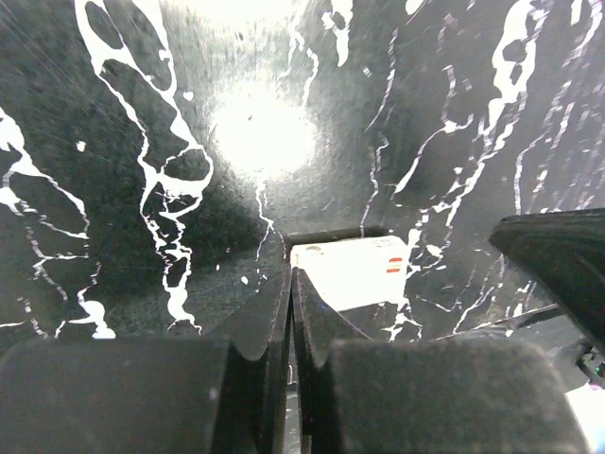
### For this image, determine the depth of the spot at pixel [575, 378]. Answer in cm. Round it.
40 centimeters

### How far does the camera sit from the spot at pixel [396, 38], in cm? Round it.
14 centimeters

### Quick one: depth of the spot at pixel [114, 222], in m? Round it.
0.14 meters

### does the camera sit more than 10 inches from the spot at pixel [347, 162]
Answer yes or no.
no

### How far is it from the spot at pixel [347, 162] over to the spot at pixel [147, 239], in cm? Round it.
9 centimeters

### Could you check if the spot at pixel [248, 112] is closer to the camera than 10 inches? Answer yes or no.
yes

